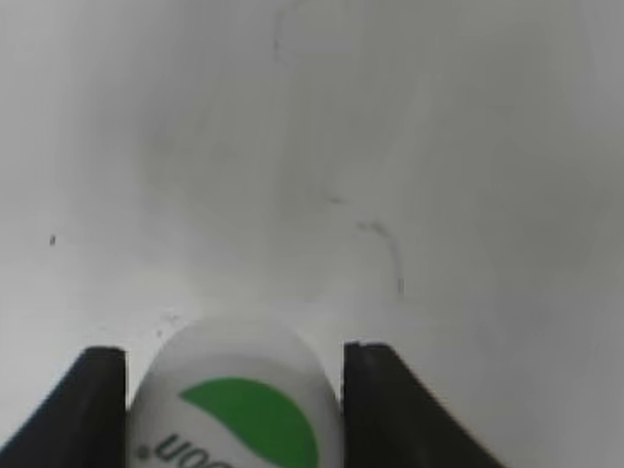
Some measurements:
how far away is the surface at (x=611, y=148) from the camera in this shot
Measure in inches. Its depth is about 5.9 in.
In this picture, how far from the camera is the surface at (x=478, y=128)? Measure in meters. Estimated at 0.148 m.
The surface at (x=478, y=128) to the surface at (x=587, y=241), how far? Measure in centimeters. Around 2.8 cm, point to point.
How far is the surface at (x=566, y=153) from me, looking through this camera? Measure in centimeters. Its depth is about 15.0 cm.
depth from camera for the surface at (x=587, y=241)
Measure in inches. 6.1 in, roughly.
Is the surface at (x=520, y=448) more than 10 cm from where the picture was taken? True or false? True.
